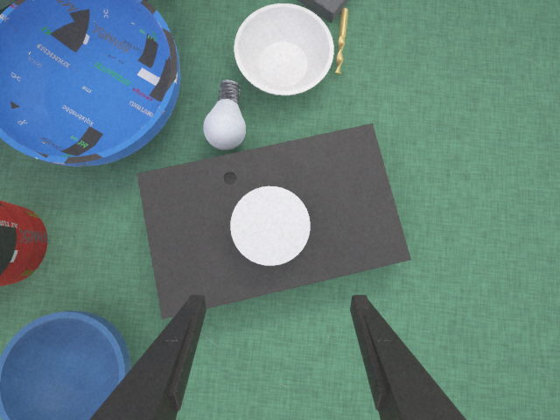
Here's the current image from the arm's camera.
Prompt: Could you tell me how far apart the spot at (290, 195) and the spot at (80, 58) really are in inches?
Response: approximately 9 inches

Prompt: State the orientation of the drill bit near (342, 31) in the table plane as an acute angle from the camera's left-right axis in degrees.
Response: approximately 83°

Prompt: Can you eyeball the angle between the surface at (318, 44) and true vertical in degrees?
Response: approximately 36°

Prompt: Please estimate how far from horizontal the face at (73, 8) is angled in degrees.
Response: approximately 65°

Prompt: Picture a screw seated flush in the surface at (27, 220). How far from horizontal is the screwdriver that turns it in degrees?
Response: approximately 4°

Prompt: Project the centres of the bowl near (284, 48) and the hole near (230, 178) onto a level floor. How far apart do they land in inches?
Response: approximately 5 inches

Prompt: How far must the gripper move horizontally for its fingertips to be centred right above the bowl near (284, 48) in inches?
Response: approximately 7 inches

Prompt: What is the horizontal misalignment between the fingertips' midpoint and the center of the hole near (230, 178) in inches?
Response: approximately 3 inches

